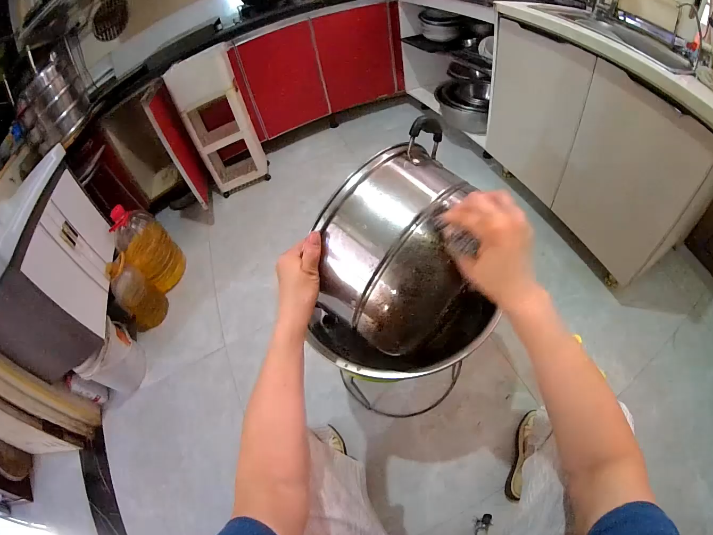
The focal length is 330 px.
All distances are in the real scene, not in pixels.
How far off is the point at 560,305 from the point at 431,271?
747 mm

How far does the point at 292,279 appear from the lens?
1.375 feet

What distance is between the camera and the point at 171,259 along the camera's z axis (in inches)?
48.06

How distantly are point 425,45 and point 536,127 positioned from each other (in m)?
0.821

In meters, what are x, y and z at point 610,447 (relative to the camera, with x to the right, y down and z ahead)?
(0.227, 0.171, 0.200)

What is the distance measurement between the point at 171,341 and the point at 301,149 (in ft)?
3.604

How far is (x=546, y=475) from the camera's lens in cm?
31.8

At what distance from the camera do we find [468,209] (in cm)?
33.6

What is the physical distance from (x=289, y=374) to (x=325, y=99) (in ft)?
5.024

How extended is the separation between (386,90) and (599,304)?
147.7 centimetres

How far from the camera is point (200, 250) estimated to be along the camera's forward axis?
135.9cm

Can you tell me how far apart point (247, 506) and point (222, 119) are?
4.647ft

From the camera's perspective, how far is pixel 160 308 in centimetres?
120.1

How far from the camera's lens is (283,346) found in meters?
0.389

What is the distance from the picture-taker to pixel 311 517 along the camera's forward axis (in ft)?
1.071

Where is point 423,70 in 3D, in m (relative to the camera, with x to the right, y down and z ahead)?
(0.305, -1.028, 1.456)

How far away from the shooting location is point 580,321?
32.37 inches

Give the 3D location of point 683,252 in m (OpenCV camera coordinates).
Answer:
(1.324, -0.074, 0.839)
